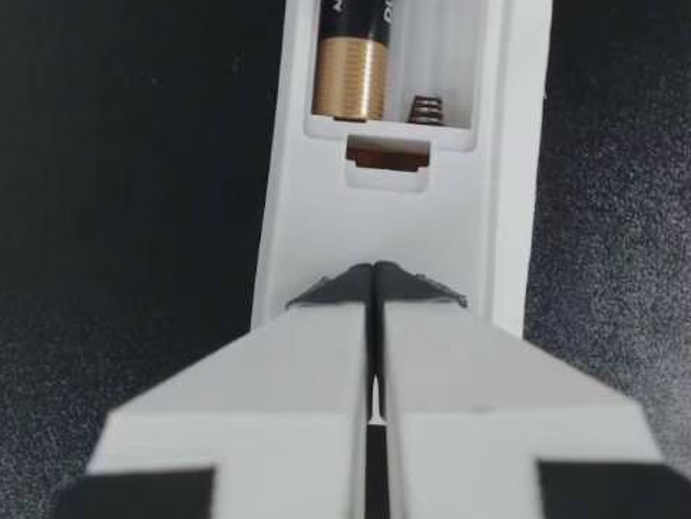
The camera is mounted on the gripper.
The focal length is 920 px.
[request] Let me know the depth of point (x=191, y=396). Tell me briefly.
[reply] Close to 2.8 inches.
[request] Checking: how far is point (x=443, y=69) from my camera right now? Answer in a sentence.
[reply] The depth is 7.3 inches.
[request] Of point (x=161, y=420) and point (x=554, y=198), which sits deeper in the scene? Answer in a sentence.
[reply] Point (x=554, y=198), it's more distant.
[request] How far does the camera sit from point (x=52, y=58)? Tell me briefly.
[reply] Somewhere near 7.9 inches.
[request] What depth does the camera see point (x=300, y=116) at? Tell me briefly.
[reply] About 6.9 inches.
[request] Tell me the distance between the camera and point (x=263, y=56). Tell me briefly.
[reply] Roughly 7.9 inches from the viewpoint.
